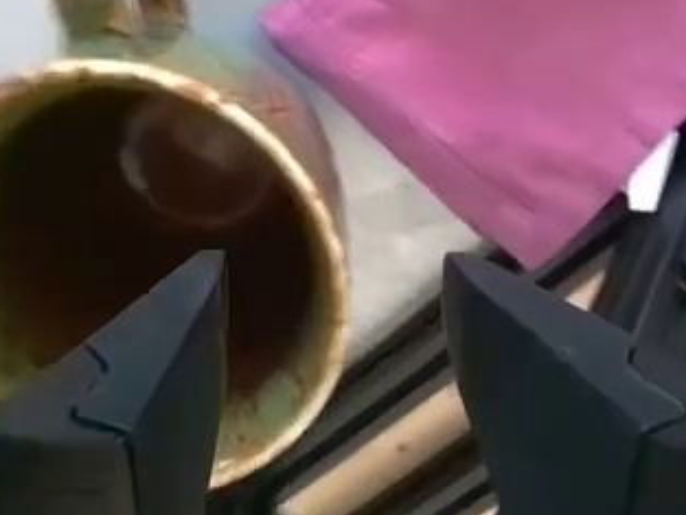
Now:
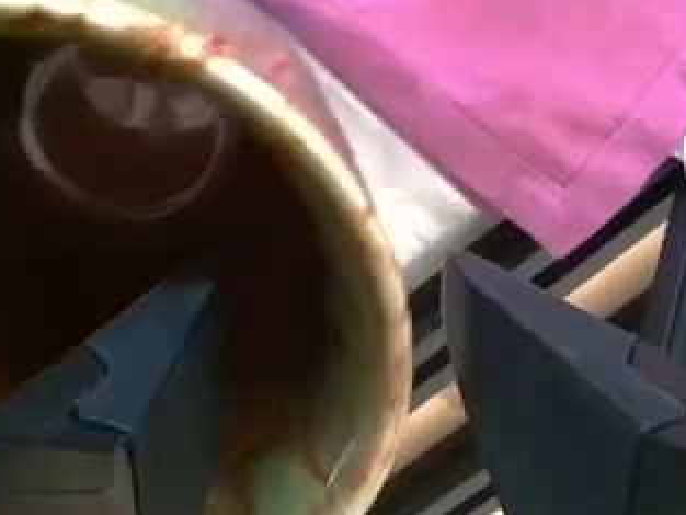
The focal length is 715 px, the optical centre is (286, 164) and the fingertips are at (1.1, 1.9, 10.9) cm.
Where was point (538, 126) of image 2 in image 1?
[509, 163]
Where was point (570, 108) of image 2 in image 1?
[535, 150]
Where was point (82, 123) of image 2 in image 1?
[171, 154]
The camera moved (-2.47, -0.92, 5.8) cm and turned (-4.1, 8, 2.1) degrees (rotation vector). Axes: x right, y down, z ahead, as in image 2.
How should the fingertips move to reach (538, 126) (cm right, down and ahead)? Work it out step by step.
Match in image 1: (509, 163)
Lens distortion: small
With the camera's turn undone = (509, 163) rotated by (4.1, -8, -2.1) degrees = (403, 106)
Disparity in x = 403 - 538 = -135 px
Pixels from centre = 403 - 286 = 117 px
Depth = (focal length · move right - pixels from centre · move ahead) / disparity = (715 · (-2.47) - 117 · 5.8) / (-135) = (-1766.05 - 678.6) / (-135) = -2444.65 / (-135) = 18.1 cm
Right of the camera = (x - centre x) · depth / focal length = (538 - 286) · 18.1 / 715 = 6.4 cm
Down from the camera = (y - centre y) · depth / focal length = (126 - 164) · 18.1 / 715 = -1.0 cm
Offset = (right, down, depth) - fingertips = (6.4, -1.0, 18.1) - (1.1, 1.9, 10.9) = (5.3, -2.9, 7.2) cm
If I closed now, would that point be between the fingertips? no
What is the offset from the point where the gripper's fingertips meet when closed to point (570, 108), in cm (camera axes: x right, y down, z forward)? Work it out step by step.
Match in image 1: (535, 150)
Lens distortion: small
With the camera's turn undone = (535, 150) rotated by (4.1, -8, -2.1) degrees = (427, 93)
Disparity in x = 427 - 570 = -143 px
Pixels from centre = 427 - 286 = 141 px
Depth = (focal length · move right - pixels from centre · move ahead) / disparity = (715 · (-2.47) - 141 · 5.8) / (-143) = (-1766.05 - 817.8) / (-143) = -2583.85 / (-143) = 18.1 cm
Right of the camera = (x - centre x) · depth / focal length = (570 - 286) · 18.1 / 715 = 7.2 cm
Down from the camera = (y - centre y) · depth / focal length = (108 - 164) · 18.1 / 715 = -1.4 cm
Offset = (right, down, depth) - fingertips = (7.2, -1.4, 18.1) - (1.1, 1.9, 10.9) = (6.1, -3.3, 7.2) cm
If I closed now, would that point be between the fingertips? no
